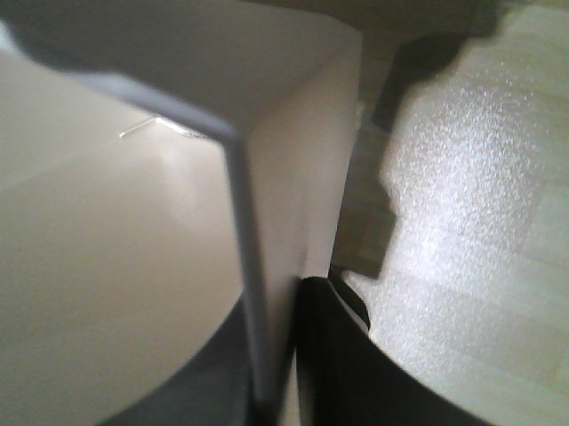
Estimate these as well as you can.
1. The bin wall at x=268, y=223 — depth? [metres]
approx. 0.068 metres
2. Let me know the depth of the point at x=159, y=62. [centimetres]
approx. 6.5 centimetres
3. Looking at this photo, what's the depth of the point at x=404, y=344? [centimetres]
approx. 78.2 centimetres
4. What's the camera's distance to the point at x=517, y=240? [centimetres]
approx. 71.7 centimetres
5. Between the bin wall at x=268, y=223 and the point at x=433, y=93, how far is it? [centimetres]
approx. 74.1 centimetres
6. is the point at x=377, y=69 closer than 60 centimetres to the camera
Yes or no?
no
